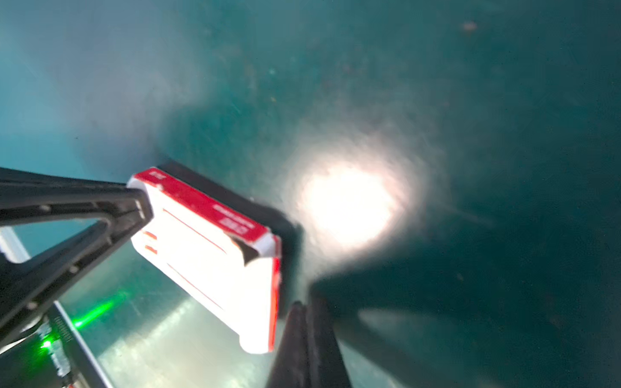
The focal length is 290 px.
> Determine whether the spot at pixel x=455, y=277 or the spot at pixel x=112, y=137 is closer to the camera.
spot at pixel x=455, y=277
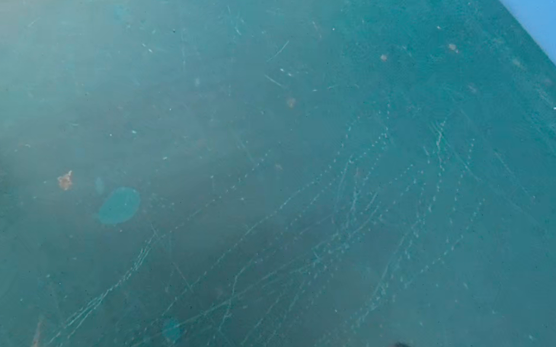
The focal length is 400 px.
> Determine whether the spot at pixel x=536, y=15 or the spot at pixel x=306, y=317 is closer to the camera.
spot at pixel x=306, y=317
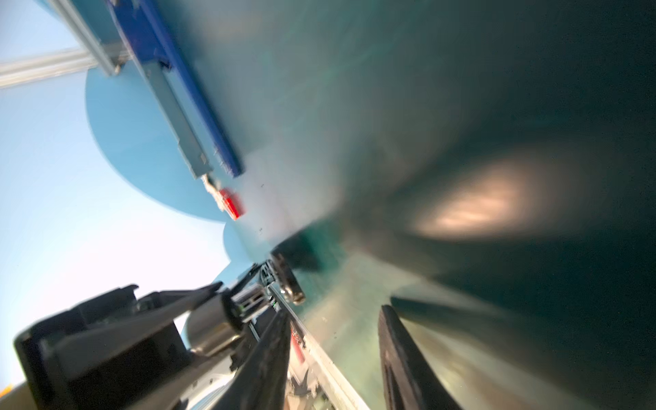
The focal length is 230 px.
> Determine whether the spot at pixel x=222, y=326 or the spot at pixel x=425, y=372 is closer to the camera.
spot at pixel x=425, y=372
